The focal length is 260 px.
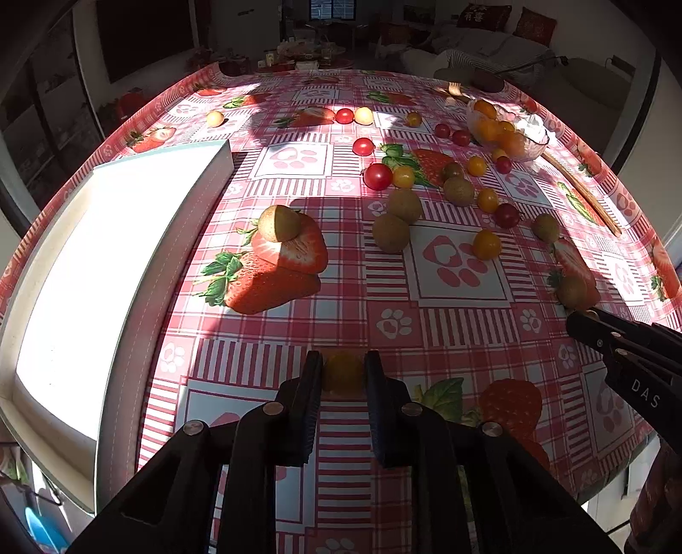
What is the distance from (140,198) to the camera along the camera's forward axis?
19.4 centimetres

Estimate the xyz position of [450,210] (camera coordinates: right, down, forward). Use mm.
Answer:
(87, -66, 194)

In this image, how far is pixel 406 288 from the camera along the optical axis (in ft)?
0.501

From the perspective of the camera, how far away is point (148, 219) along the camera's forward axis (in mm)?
178

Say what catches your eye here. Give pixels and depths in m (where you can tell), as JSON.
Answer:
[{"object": "yellow cherry tomato", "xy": [343, 375], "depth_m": 0.118}, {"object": "white foam box", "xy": [107, 264]}]

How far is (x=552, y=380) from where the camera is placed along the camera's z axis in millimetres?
120

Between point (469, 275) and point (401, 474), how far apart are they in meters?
0.127

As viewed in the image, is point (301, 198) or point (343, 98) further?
point (343, 98)

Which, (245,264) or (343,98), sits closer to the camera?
(245,264)

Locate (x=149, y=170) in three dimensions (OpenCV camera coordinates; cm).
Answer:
(-20.8, -13.0, 20.2)

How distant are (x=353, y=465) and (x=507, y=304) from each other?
0.134 metres

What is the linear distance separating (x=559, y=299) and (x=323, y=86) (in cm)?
49.1

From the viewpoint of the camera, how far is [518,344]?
13.4 cm

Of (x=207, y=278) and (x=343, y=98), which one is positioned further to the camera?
(x=343, y=98)

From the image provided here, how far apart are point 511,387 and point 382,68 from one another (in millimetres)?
3531

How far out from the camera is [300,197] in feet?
0.638

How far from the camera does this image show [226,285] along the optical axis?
15.0 centimetres

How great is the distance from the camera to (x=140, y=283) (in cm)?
10.7
